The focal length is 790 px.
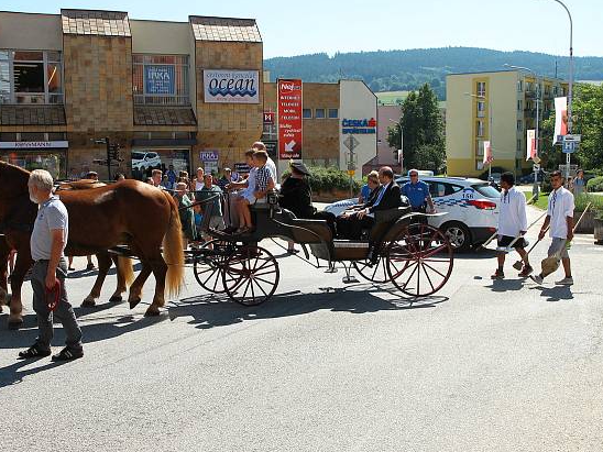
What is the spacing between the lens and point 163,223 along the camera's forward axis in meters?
10.8

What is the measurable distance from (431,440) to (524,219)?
8.90 metres

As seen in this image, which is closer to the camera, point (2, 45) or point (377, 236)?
point (377, 236)

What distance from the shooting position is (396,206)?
483 inches

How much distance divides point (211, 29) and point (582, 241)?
24.8 metres

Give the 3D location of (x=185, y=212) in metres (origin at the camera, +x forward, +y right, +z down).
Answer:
(14.70, -2.15, -0.25)

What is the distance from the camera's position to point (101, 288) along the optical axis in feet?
42.6

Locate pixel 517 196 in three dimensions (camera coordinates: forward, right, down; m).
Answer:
(14.28, 3.93, -0.54)

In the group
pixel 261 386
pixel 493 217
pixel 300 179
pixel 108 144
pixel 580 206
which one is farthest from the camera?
pixel 108 144

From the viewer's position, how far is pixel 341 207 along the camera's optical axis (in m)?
18.6

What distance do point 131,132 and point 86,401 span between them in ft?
109

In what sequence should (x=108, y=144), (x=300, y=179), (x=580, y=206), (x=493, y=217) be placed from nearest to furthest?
1. (x=300, y=179)
2. (x=493, y=217)
3. (x=580, y=206)
4. (x=108, y=144)

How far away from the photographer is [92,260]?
17.2m

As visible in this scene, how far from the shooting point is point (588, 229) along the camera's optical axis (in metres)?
22.8

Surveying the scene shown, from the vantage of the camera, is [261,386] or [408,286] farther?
[408,286]

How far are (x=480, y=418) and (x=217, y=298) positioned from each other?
6313 millimetres

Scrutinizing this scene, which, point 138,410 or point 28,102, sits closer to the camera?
point 138,410

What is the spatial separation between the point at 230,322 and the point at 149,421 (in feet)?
13.0

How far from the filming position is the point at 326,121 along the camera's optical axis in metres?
76.6

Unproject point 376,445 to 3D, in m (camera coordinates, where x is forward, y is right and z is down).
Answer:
(5.80, 0.55, 1.61)

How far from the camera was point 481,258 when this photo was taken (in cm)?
1730

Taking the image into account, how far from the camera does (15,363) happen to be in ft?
26.6

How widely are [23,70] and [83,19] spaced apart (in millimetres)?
3712
